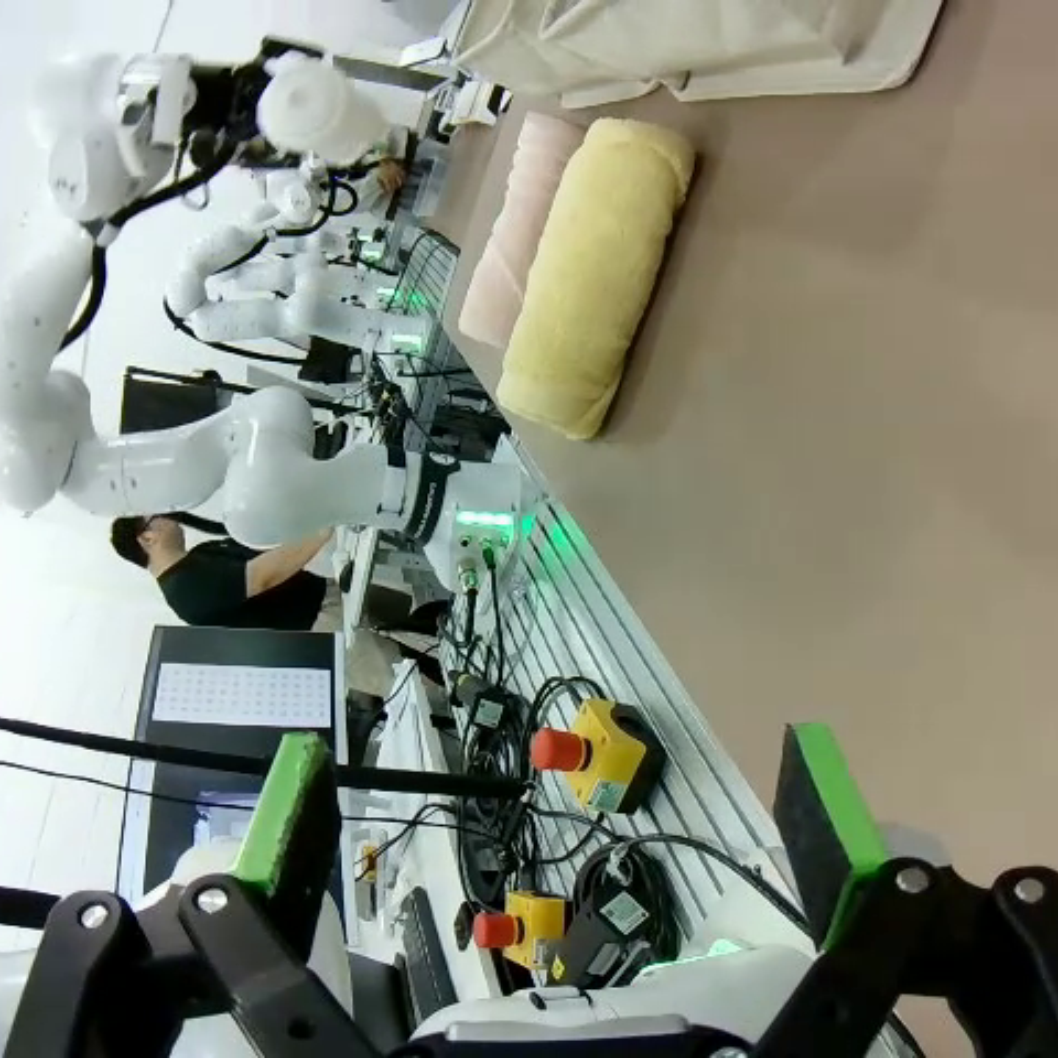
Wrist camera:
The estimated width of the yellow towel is 7.8 cm.
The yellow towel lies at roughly 46.8 cm from the camera.
